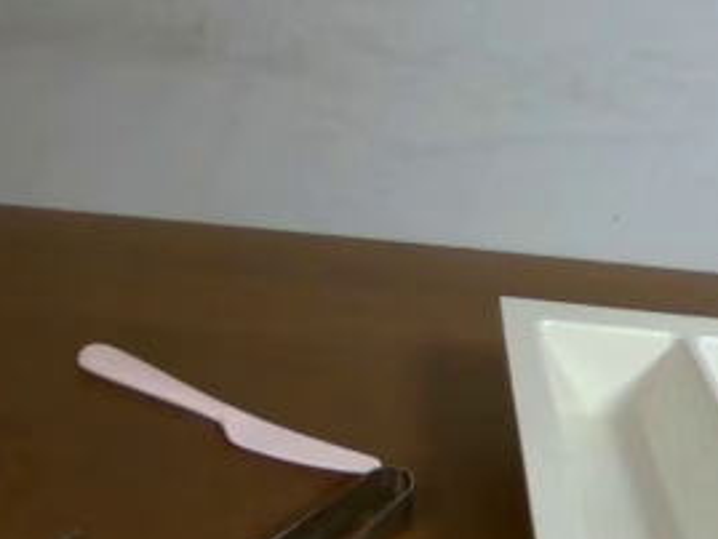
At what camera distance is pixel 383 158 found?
0.616 metres

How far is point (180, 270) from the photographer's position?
566 mm

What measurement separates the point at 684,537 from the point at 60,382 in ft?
0.997

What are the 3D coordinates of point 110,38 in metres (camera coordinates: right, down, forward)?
(-0.166, -0.153, 0.600)

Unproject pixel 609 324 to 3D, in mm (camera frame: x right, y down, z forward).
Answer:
(126, 28, 432)

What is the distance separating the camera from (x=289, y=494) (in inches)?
14.48

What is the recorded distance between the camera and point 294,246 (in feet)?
2.006

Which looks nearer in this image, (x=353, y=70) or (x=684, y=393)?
(x=684, y=393)

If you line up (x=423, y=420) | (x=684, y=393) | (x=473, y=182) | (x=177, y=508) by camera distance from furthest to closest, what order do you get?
1. (x=473, y=182)
2. (x=423, y=420)
3. (x=684, y=393)
4. (x=177, y=508)

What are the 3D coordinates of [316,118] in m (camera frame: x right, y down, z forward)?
(-0.029, -0.102, 0.609)

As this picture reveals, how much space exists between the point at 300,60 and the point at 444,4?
10.1 cm

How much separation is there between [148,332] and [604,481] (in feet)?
0.851

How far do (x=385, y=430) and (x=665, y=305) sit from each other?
0.814 ft

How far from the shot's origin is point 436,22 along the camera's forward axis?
22.77 inches

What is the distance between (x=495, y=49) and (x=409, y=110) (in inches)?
2.70

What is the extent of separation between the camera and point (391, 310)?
53.5 centimetres

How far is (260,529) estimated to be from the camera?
34.7 cm

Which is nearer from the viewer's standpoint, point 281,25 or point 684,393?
point 684,393

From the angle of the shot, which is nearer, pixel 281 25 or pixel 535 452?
pixel 535 452

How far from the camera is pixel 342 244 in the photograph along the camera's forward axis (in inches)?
24.49

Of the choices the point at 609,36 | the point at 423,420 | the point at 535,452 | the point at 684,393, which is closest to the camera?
the point at 535,452

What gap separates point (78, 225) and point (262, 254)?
0.442 feet

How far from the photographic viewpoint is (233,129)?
61.7 centimetres
